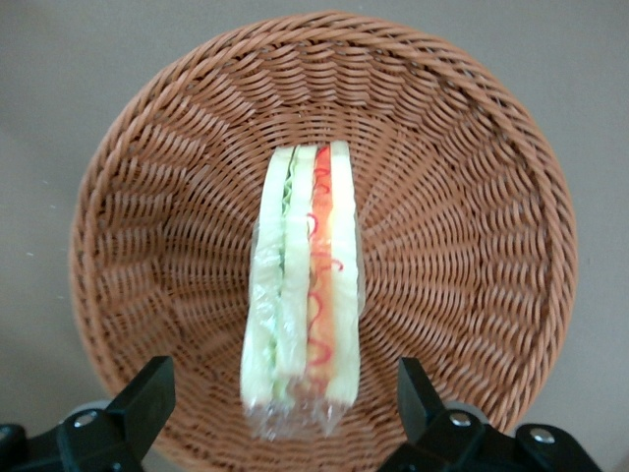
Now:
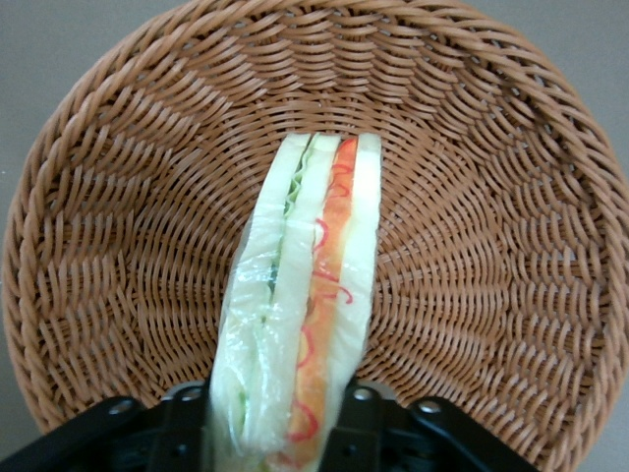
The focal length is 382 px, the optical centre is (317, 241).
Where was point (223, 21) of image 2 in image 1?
[215, 64]
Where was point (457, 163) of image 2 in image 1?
[418, 146]
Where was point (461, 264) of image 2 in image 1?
[433, 228]
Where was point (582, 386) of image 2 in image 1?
[541, 313]
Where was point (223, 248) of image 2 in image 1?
[238, 242]
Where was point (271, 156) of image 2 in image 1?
[266, 163]
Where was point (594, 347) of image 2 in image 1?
[546, 280]
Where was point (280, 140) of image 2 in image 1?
[272, 148]
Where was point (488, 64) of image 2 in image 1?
[425, 66]
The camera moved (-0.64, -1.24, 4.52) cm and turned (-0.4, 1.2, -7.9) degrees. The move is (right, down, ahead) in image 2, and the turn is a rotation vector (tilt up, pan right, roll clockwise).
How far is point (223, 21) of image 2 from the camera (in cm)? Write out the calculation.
In image 1: (215, 64)
Lens distortion: small
Corrected for the turn = (215, 64) rotated by (0.4, -1.2, 7.9) degrees = (232, 47)
Shift in y = 47 − 21 = 26 px
Pixels from centre = 47 − 241 = -194 px
Depth = (focal length × move down − pixels from centre × move ahead) / shift = (382 × (-1.24) − (-194) × 4.52) / 26 = (-473.68 − (-876.88)) / 26 = 403.2 / 26 = 15.5 cm
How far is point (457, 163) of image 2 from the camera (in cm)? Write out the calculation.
In image 1: (418, 146)
Lens distortion: small
Corrected for the turn = (418, 146) rotated by (0.4, -1.2, 7.9) degrees = (422, 158)
Shift in x = 422 − 457 = -35 px
Pixels from centre = 422 − 317 = 105 px
Depth = (focal length × move right − pixels from centre × move ahead) / shift = (382 × (-0.64) − 105 × 4.52) / (-35) = (-244.48 − 474.6) / (-35) = -719.08 / (-35) = 20.5 cm
